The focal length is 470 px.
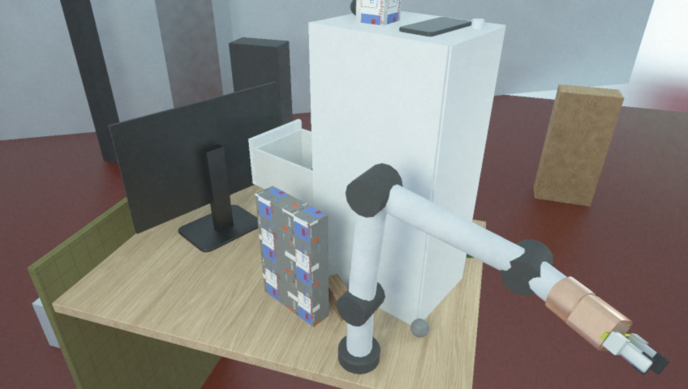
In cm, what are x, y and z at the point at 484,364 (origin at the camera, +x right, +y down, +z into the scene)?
(63.3, 76.4, 213.2)

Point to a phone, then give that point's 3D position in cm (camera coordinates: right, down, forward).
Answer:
(435,26), at (17.5, -32.2, 90.8)

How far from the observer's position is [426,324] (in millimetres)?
1088

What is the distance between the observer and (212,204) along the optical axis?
140.5 centimetres

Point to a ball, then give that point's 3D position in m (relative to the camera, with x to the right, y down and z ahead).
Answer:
(419, 327), at (0.173, 0.304, 1.080)

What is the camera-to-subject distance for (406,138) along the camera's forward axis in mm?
928

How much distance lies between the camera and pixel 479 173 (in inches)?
44.14

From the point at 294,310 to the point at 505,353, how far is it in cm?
141.2

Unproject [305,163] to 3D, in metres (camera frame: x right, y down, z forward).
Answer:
(-0.120, -0.097, 1.473)

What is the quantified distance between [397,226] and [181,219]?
808 millimetres

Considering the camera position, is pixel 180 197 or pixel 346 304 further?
pixel 180 197

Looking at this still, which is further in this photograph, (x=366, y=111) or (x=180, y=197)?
(x=180, y=197)

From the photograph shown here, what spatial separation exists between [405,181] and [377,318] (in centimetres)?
37.9

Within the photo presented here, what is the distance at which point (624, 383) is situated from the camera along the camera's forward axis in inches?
80.65

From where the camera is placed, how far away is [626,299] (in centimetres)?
250.7

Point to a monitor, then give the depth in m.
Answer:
[195, 163], 1.326 m

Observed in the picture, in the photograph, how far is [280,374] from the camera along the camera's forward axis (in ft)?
6.800

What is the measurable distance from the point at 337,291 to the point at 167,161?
566 mm

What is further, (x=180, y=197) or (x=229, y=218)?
(x=229, y=218)

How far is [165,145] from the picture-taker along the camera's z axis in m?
1.240

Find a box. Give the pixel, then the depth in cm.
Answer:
[294,254], 106.6 cm
